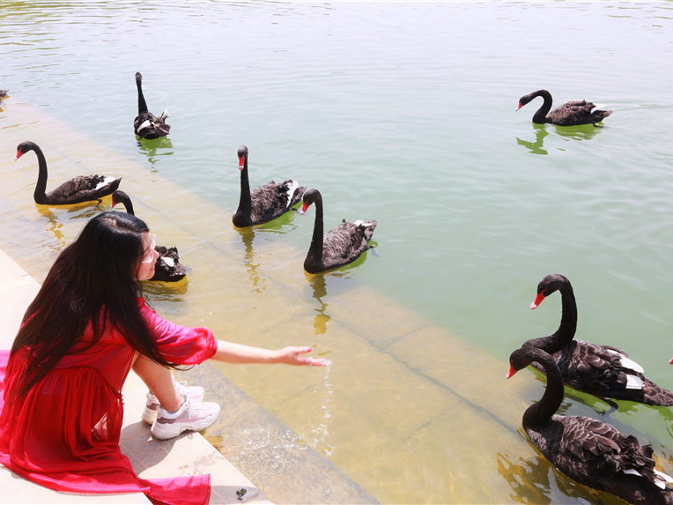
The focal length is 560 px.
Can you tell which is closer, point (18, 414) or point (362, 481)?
point (18, 414)

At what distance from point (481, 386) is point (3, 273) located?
4237 millimetres

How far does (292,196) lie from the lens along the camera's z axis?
25.5ft

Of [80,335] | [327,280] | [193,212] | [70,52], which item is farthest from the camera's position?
[70,52]

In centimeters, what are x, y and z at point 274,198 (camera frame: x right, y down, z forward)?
(-84, -73, 759)

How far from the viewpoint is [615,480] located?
363cm

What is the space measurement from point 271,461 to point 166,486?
3.02 ft

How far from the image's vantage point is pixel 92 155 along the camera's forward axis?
383 inches

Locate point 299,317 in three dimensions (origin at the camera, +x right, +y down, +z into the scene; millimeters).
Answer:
(-374, 650, 5579)

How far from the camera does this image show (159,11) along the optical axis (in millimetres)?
23958

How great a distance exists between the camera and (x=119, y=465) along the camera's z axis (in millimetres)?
2924

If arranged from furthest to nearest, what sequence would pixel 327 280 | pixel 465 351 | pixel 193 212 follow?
pixel 193 212
pixel 327 280
pixel 465 351

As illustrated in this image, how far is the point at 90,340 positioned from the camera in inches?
110

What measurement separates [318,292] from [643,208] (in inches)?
183

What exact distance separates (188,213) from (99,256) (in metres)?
5.14

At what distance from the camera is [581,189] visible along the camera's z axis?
26.8ft

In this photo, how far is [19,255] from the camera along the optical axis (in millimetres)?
6600

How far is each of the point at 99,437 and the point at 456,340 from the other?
3.28 m

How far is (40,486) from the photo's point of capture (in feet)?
9.02

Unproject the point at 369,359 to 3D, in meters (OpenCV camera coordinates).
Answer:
(0.29, 0.94, 4.96)

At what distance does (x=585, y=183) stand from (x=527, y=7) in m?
18.7

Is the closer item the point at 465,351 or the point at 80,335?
the point at 80,335

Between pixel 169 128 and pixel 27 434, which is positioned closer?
pixel 27 434
